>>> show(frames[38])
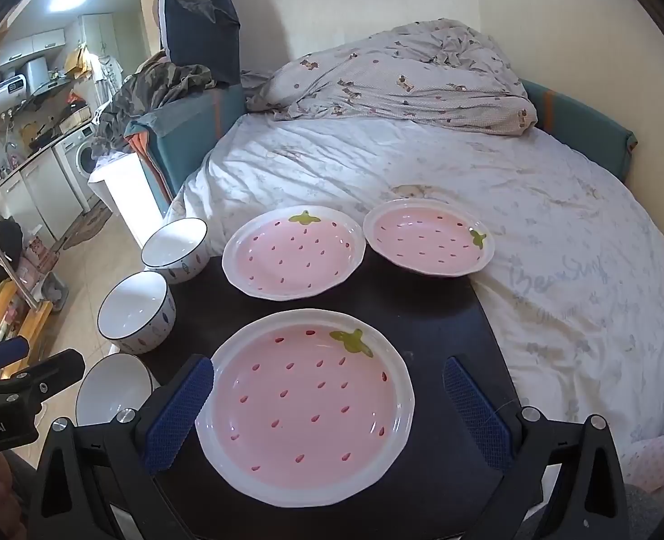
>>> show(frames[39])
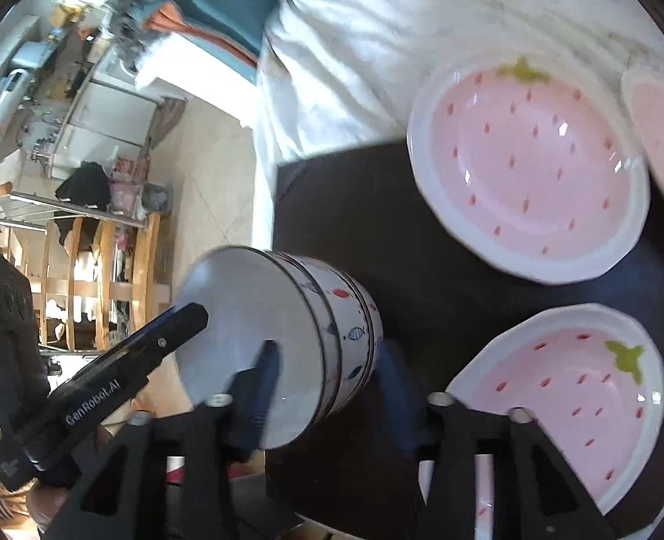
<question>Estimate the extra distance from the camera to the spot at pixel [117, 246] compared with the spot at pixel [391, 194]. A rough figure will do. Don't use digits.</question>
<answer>Fifty-two inches.</answer>
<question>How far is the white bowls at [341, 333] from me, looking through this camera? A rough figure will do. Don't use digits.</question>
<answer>Five inches.</answer>
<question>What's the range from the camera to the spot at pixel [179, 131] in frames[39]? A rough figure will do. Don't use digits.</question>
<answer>Fifty-nine inches.</answer>
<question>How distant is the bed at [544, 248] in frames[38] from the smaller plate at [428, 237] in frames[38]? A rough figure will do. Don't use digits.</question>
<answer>Eight inches.</answer>
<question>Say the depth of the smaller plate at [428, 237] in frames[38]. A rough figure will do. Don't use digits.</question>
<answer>Sixteen inches.</answer>
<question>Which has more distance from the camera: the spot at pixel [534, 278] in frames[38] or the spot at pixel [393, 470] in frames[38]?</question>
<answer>The spot at pixel [534, 278] in frames[38].</answer>
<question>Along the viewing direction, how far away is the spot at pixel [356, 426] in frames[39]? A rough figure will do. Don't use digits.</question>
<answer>Eight inches.</answer>
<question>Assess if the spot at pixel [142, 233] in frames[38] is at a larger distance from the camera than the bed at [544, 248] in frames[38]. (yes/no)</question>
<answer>Yes.</answer>
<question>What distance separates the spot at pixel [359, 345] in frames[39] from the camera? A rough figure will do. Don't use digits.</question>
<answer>Six inches.</answer>
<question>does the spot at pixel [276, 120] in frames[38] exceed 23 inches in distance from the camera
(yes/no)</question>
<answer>Yes.</answer>
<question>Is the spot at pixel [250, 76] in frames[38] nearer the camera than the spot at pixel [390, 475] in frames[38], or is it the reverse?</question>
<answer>The spot at pixel [390, 475] in frames[38].</answer>
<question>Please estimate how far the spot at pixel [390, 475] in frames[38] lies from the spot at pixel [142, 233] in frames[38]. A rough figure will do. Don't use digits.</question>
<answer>Forty-four inches.</answer>
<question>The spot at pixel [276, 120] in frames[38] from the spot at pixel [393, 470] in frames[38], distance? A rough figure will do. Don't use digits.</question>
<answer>Forty-eight inches.</answer>
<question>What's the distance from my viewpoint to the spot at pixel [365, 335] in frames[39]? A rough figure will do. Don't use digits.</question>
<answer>Six inches.</answer>
